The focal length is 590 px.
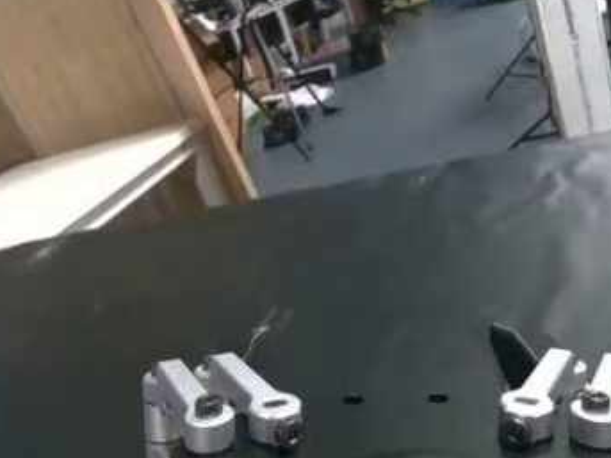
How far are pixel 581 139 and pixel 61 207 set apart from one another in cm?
92.0

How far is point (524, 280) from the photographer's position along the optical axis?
39.2cm

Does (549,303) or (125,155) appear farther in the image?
(125,155)

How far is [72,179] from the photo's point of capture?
129.4 centimetres

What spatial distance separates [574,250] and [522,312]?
7.2 cm

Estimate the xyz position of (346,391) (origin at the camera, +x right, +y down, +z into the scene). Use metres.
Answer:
(0.026, 0.100, 0.367)

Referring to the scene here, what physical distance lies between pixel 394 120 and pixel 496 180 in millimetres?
3224

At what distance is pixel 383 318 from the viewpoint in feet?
1.365

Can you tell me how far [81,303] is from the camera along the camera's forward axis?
637 mm

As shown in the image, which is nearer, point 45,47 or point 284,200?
point 284,200

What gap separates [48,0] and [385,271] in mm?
1550

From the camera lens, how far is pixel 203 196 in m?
1.452

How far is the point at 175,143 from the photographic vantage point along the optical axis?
1314 millimetres

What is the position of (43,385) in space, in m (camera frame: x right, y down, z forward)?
(-0.217, 0.130, 0.515)

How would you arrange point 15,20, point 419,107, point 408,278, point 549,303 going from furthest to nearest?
point 419,107 → point 15,20 → point 408,278 → point 549,303

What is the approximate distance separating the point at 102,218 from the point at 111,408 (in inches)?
27.63

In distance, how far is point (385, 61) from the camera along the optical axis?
5280mm

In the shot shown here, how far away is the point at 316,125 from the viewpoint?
4190 millimetres

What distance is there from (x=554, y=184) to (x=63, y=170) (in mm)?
1233

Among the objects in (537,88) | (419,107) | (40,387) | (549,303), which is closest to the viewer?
(549,303)

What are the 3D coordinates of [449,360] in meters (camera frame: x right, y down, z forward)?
(0.088, 0.080, 0.355)

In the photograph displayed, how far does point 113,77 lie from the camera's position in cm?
171.5

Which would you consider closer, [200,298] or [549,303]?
[549,303]
